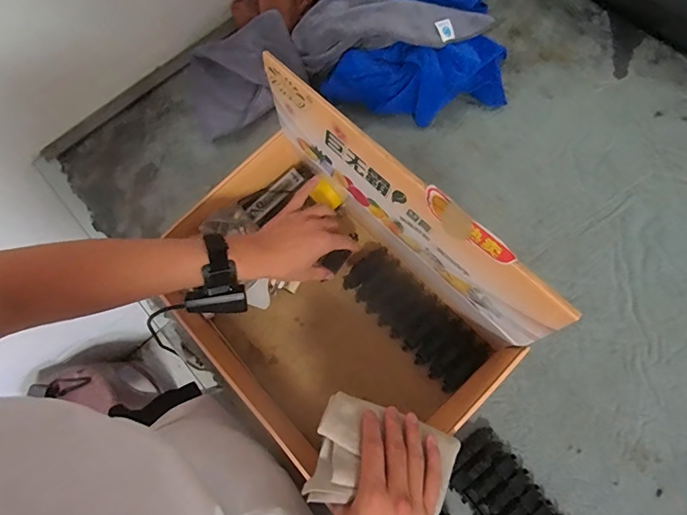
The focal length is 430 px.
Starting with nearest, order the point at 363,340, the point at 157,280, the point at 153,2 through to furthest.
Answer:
the point at 157,280 < the point at 363,340 < the point at 153,2

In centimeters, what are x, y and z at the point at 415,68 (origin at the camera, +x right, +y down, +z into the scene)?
(11.5, -29.9, 67.9)

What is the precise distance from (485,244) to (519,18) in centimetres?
62.6

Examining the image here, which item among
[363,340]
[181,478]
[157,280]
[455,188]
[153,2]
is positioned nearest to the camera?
[181,478]

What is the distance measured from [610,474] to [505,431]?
0.432 feet

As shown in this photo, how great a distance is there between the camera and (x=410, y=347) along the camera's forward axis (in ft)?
1.932

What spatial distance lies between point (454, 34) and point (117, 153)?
60.3 centimetres

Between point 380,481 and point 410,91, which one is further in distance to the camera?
point 410,91

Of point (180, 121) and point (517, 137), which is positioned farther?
point (180, 121)

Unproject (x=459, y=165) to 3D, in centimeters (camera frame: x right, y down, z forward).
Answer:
(18.7, -14.9, 69.1)

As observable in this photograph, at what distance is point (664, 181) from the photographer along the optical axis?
0.666 meters

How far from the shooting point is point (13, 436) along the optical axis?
28.8cm

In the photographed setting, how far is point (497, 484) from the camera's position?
518 mm

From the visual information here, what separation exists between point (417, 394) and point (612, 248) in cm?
36.6

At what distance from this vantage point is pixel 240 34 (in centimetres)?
72.1

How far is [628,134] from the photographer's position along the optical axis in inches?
27.33

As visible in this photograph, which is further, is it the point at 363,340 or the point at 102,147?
the point at 102,147

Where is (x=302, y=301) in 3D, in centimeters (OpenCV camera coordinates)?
(-6.0, 6.4, 63.3)

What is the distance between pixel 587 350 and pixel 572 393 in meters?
0.062

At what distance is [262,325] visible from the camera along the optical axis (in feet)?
2.054

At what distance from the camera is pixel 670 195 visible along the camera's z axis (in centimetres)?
65.8

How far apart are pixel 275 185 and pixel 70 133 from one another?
0.426 meters

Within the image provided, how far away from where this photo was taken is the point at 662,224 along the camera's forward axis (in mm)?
643
